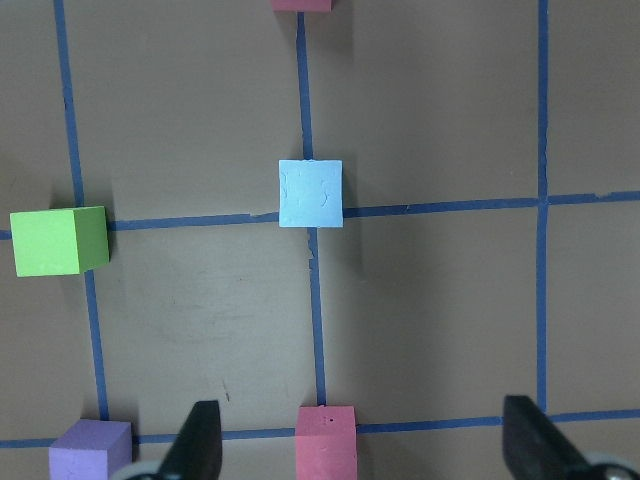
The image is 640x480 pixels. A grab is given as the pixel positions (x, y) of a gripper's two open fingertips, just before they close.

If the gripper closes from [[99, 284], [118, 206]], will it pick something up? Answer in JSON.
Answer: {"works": false, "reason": "slips"}

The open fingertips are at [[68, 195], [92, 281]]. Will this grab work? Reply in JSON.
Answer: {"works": true}

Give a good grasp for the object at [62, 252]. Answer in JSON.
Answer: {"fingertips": [[61, 279], [67, 198]]}

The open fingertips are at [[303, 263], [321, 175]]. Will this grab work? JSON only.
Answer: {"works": false, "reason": "finger_hits_object"}

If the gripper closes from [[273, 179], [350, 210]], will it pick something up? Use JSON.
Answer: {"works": true}

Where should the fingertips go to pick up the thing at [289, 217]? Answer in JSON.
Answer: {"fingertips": [[272, 193], [351, 193]]}

